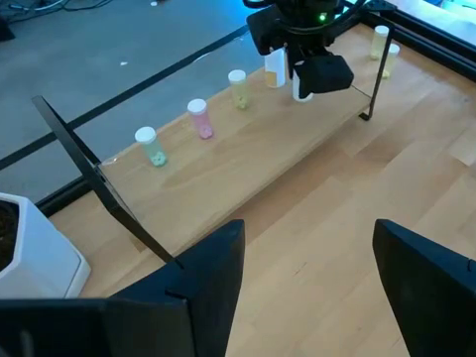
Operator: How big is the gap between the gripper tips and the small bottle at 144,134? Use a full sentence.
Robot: The separation between the fingertips and the small bottle at 144,134 measures 38.4 cm.
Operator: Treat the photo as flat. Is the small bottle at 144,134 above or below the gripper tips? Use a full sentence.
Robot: The small bottle at 144,134 appears above the gripper tips in the photo.
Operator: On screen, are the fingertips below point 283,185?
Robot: Yes.
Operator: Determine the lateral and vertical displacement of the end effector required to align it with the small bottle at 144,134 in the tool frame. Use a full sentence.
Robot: In the gripper frame, pointing the fingers straight at the small bottle at 144,134 calls for a shift of 19.3 cm to the left and 3.2 cm down.
